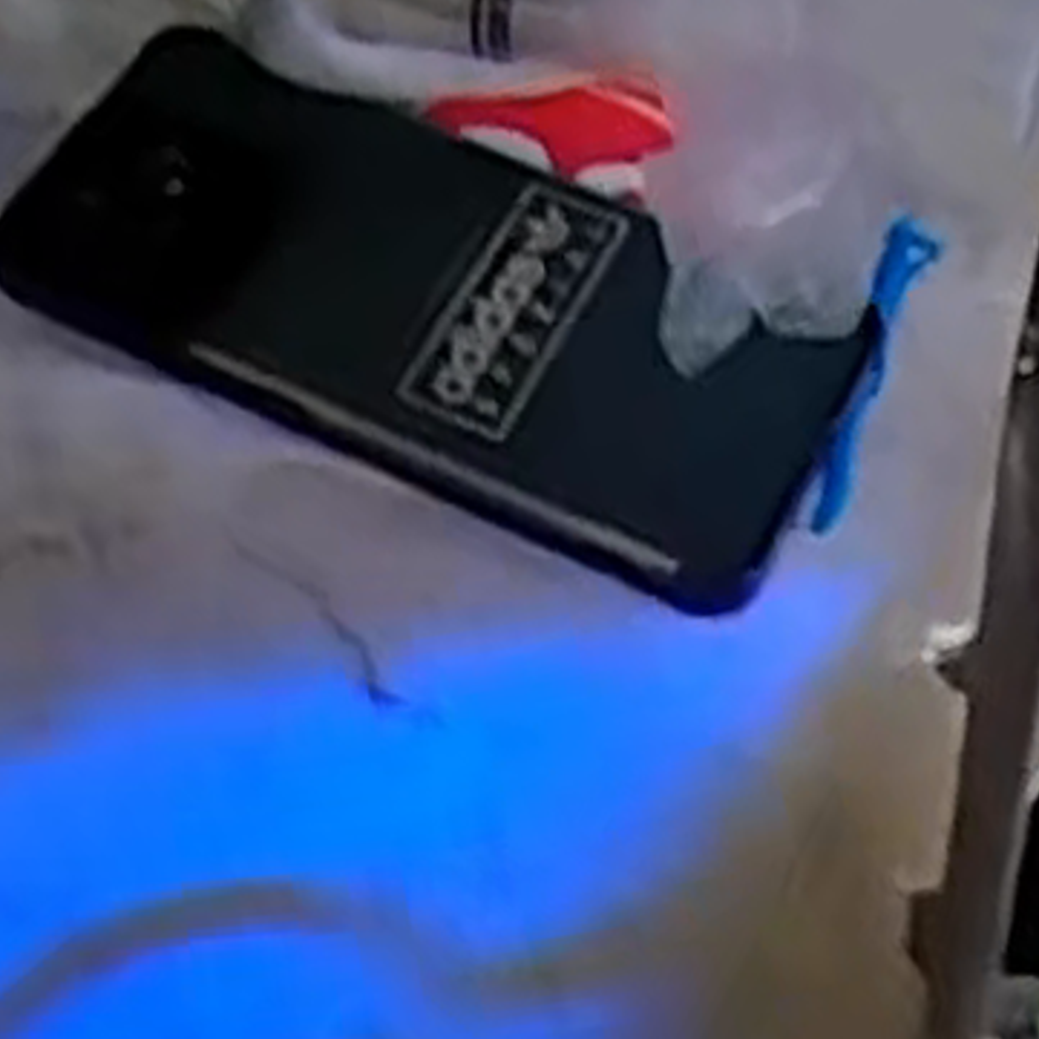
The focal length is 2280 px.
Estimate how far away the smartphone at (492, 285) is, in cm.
45.2
